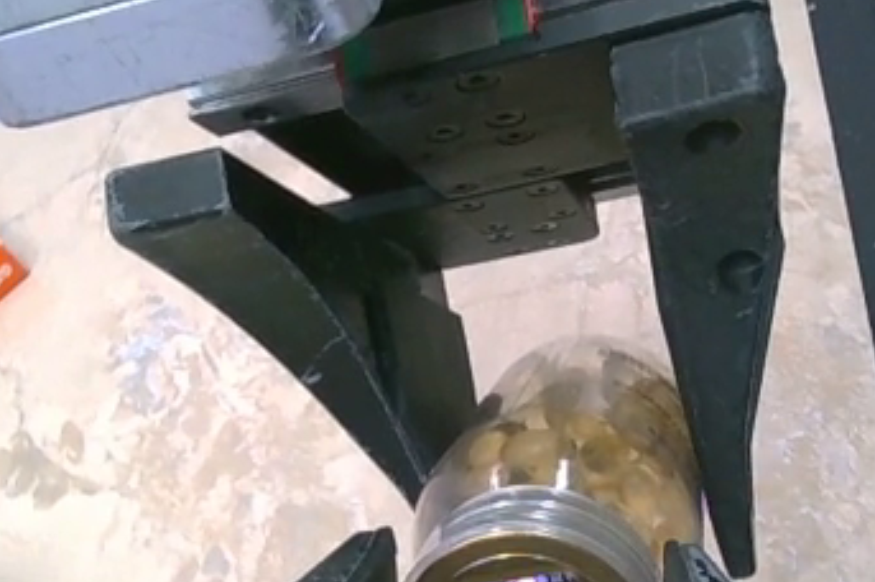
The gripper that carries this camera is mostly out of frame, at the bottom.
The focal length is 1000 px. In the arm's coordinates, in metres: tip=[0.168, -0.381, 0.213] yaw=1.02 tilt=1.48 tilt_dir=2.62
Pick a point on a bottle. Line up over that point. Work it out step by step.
Bottle: at (549, 514)
Spot straight below the gripper: (530, 570)
Gap right in the image ≈ 0.005 m
Gap up in the image ≈ 0.005 m
Image right, in the arm's axes = (cos(yaw), sin(yaw)) = (cos(1.02), sin(1.02)) = (0.523, 0.852)
Image up, in the arm's axes = (-sin(yaw), cos(yaw)) = (-0.852, 0.523)
Move = gap right × image right + gap up × image up = 0.005 × (0.523, 0.852) + 0.005 × (-0.852, 0.523) = (-0.002, 0.007) m
New position = tip + move = (0.168, -0.381) + (-0.002, 0.007) = (0.166, -0.374) m
Distance to move = √((-0.002)² + 0.007²) = 0.007 m
Lined up to begin with (within 0.02 m)? 0.007 < 0.02, so yes
